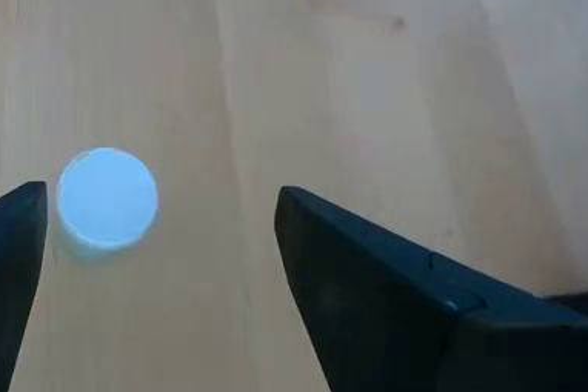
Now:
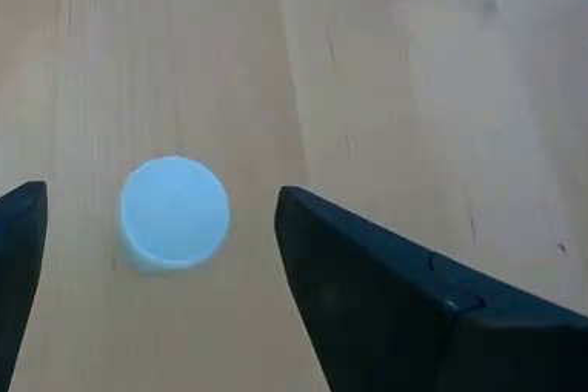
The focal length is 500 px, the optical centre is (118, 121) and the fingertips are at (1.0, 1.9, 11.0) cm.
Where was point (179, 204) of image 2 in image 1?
[111, 191]
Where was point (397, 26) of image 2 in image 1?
[318, 38]
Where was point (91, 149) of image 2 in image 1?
[34, 142]
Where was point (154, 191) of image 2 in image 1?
[90, 180]
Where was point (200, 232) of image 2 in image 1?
[130, 219]
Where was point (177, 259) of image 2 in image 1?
[109, 241]
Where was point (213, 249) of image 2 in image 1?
[141, 235]
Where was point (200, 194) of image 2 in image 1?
[132, 183]
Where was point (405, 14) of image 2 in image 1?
[325, 27]
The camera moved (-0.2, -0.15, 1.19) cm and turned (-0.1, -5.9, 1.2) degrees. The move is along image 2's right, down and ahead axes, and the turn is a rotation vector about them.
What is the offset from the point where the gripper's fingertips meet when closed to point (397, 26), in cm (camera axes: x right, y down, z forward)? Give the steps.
Match in image 1: (318, 38)
Lens distortion: small, but there's too little parallax to triangulate reliably
Depth ≈ 20.9 cm
Right of the camera = (x - centre x) × depth / focal length = (397 - 118) × 20.9 / 500 = 11.7 cm
Down from the camera = (y - centre y) × depth / focal length = (26 - 121) × 20.9 / 500 = -4.0 cm
Offset = (right, down, depth) - fingertips = (11.7, -4.0, 20.9) - (1.0, 1.9, 11.0) = (10.7, -5.9, 9.9) cm
Between the fingers? no
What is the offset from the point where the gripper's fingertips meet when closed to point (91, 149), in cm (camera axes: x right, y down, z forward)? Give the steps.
Match in image 1: (34, 142)
Lens distortion: small
With the camera's turn undone = (34, 142) rotated by (0.1, 5.9, -1.2) degrees = (87, 142)
Parallax in y = 142 - 149 = -7 px, too small to triangulate
Depth ≈ 18.7 cm
Right of the camera = (x - centre x) × depth / focal length = (91 - 118) × 18.7 / 500 = -1.0 cm
Down from the camera = (y - centre y) × depth / focal length = (149 - 121) × 18.7 / 500 = 1.0 cm
Offset = (right, down, depth) - fingertips = (-1.0, 1.0, 18.7) - (1.0, 1.9, 11.0) = (-2.0, -0.9, 7.7) cm
Between the fingers? no
